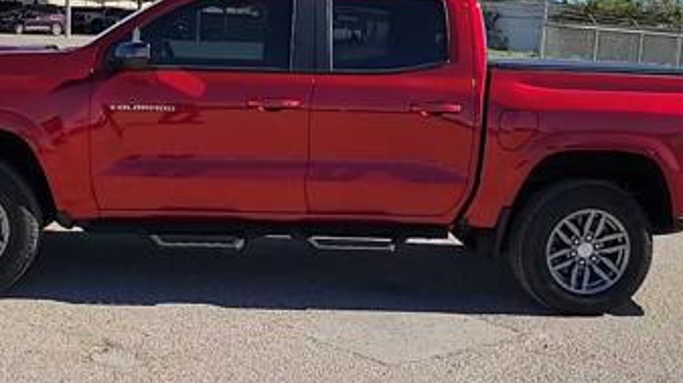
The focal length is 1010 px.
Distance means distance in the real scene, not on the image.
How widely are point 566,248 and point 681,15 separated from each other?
6432 centimetres

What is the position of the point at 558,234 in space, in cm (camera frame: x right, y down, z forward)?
(125, 24, 589)

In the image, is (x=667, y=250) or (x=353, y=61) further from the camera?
(x=667, y=250)

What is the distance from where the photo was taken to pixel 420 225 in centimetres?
583

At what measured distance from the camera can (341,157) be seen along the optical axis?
563cm

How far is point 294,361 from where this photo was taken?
4883 mm

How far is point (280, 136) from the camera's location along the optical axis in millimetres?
5589

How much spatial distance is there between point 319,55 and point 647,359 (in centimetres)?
237

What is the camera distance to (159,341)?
199 inches

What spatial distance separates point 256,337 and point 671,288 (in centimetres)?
297

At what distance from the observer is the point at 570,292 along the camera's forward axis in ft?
19.4

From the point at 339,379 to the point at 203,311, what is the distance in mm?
1187

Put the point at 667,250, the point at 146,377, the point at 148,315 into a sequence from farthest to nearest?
the point at 667,250, the point at 148,315, the point at 146,377

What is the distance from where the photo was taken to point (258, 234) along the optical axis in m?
5.80

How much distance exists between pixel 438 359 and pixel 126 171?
199 cm

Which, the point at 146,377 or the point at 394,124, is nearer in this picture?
the point at 146,377

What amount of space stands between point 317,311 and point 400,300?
1.88 feet

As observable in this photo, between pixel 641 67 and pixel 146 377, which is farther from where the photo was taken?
pixel 641 67

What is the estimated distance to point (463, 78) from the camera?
5.66 m

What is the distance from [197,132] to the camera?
218 inches

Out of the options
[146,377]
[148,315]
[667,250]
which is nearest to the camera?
[146,377]

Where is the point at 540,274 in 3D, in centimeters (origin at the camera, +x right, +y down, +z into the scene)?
(114, 48, 587)

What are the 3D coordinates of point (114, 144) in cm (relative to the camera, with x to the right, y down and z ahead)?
(-125, -26, 551)
